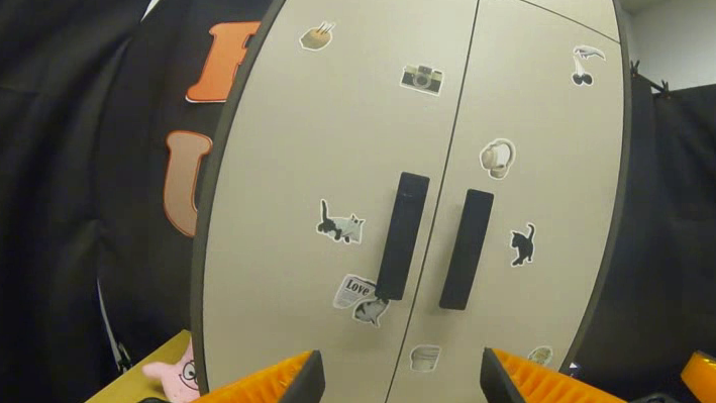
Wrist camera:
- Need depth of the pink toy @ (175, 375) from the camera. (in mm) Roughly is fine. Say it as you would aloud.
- Five hundred seventy-two millimetres
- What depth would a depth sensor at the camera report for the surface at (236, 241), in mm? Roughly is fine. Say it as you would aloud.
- Three hundred sixty-seven millimetres
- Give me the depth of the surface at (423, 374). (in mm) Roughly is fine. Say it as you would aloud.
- Three hundred seventy-three millimetres
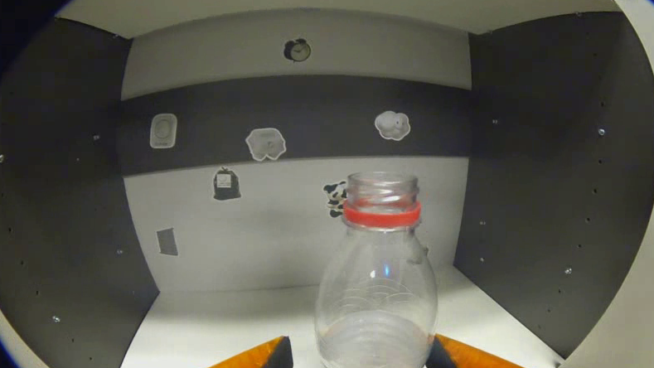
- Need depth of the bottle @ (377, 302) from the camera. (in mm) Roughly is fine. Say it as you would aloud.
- Eighty-eight millimetres
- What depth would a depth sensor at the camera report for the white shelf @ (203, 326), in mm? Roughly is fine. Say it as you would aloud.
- Two hundred seventy-four millimetres
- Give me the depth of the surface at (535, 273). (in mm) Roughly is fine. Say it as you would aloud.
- Two hundred twenty-three millimetres
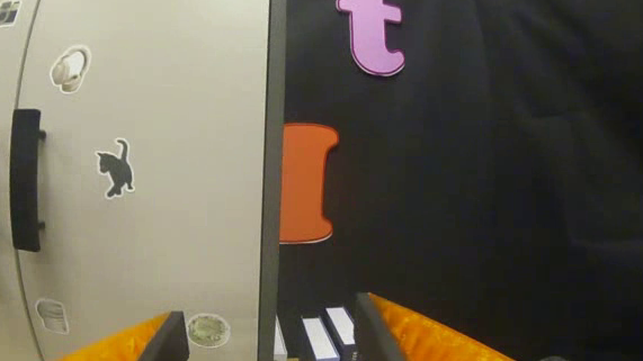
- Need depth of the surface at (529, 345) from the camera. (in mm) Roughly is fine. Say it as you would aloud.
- Seven hundred sixty-eight millimetres
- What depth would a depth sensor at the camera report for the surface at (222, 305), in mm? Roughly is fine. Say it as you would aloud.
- Three hundred thirty-seven millimetres
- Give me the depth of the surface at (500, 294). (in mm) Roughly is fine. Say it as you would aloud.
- Eight hundred ninety-five millimetres
